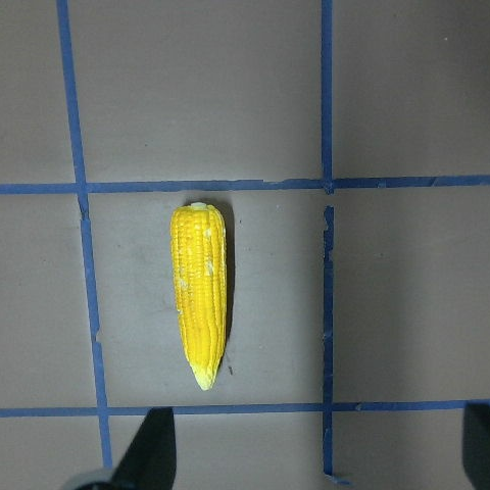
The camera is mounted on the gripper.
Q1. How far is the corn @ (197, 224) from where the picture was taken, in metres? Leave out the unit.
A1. 0.418

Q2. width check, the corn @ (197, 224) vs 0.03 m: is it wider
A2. yes

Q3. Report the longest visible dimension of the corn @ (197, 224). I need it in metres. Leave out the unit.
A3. 0.183

